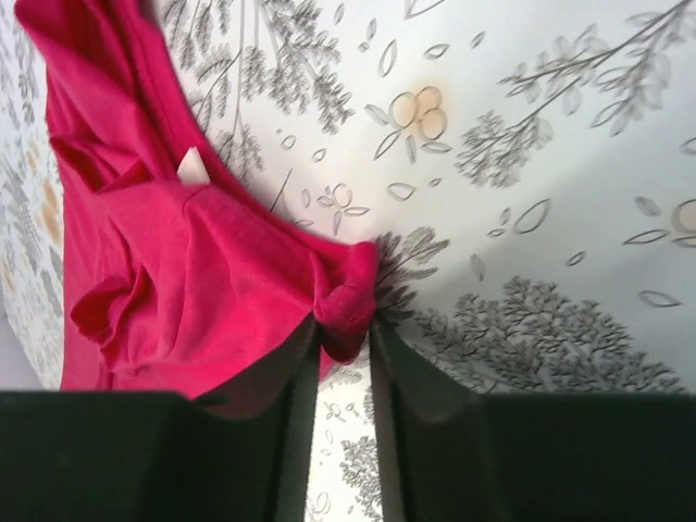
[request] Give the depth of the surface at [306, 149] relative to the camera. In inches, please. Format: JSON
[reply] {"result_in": 5.8}
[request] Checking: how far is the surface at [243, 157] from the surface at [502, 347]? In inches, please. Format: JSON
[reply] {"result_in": 4.7}
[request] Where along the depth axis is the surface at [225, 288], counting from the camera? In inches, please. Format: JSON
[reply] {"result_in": 7.2}
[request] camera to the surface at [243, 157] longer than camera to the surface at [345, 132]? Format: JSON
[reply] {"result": true}
